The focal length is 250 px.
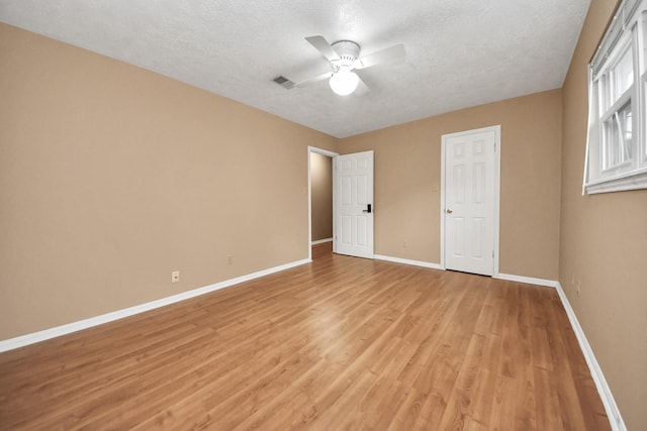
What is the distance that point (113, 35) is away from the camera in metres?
2.16

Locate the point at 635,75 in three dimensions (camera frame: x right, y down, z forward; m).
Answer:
(1.50, -0.68, 1.19)

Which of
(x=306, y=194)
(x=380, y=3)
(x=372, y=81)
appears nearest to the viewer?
(x=380, y=3)

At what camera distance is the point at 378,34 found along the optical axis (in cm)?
216

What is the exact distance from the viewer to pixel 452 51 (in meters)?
2.42

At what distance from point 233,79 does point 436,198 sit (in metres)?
3.52

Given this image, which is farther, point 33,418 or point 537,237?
point 537,237

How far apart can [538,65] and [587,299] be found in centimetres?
239

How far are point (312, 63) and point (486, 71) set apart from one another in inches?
76.9

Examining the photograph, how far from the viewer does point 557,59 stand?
2537mm

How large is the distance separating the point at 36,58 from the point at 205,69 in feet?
4.33

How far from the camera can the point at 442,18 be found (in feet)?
6.52

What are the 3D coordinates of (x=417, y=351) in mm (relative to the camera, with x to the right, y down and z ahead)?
(718, 1049, 1902)

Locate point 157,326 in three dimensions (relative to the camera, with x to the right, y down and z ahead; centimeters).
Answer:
(-158, 106, 236)

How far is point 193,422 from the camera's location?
1.29 m

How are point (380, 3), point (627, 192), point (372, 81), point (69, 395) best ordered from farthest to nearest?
point (372, 81) > point (380, 3) > point (69, 395) > point (627, 192)

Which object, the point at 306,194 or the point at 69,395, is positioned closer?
the point at 69,395

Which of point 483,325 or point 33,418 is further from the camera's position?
point 483,325

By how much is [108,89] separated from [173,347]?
2.54 meters

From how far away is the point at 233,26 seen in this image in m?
2.07

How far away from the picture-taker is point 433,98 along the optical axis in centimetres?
347

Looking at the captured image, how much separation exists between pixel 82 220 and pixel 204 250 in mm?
1227

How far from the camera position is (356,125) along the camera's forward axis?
4668mm
